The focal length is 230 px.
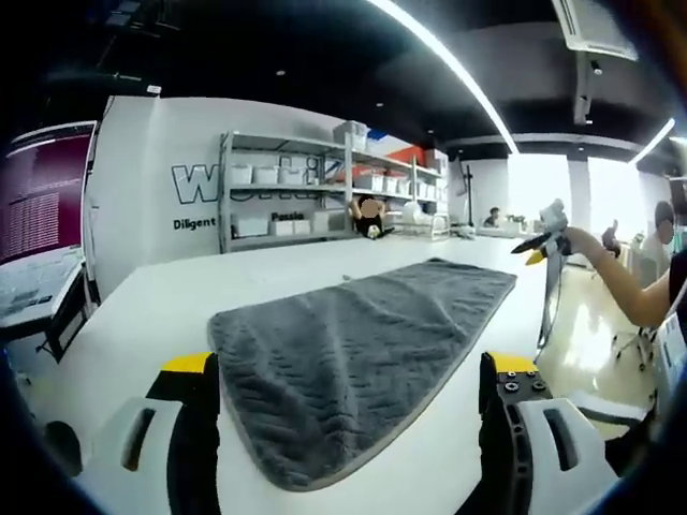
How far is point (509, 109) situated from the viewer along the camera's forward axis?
8.992 ft

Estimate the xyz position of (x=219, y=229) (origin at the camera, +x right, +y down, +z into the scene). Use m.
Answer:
(-1.523, -0.338, 2.396)

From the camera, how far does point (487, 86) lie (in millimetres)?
2261

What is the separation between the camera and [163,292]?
0.448 meters

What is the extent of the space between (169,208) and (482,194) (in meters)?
6.783

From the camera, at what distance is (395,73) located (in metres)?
2.201

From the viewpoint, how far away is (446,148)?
200.18 inches

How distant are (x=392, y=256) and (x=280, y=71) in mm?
2584

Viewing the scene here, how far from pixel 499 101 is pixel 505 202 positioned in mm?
3008

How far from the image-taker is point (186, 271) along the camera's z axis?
0.664 metres

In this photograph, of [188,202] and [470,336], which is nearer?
[470,336]

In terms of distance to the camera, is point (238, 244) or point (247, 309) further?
point (238, 244)

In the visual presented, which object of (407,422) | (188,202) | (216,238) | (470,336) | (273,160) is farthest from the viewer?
(273,160)

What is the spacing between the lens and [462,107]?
3.012 m

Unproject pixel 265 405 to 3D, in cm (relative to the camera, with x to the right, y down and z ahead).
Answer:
(-7.4, 13.4, 16.6)

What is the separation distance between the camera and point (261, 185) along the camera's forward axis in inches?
84.49

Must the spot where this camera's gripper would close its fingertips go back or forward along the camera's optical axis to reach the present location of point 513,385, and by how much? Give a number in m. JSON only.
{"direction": "back", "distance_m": 0.061}

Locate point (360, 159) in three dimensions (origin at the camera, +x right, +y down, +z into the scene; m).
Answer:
(0.197, -1.528, 3.318)

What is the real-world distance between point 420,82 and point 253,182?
264.7 cm

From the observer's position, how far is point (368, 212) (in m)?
2.777

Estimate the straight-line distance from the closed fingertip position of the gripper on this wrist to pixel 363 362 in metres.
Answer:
0.134

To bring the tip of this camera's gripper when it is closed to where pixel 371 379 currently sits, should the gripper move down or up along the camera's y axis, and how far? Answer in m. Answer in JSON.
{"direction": "down", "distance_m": 0.075}

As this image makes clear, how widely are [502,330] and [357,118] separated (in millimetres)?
4061

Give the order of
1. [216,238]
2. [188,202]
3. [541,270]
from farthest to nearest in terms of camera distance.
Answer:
[216,238]
[188,202]
[541,270]

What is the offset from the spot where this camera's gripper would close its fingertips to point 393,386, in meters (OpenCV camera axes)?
(0.048, 0.078, 0.073)

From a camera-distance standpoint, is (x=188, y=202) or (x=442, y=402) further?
(x=188, y=202)

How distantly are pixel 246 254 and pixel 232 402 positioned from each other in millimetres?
918
